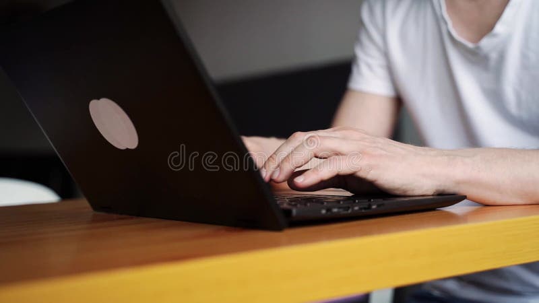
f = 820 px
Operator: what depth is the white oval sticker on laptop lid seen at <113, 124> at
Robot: 33 in.
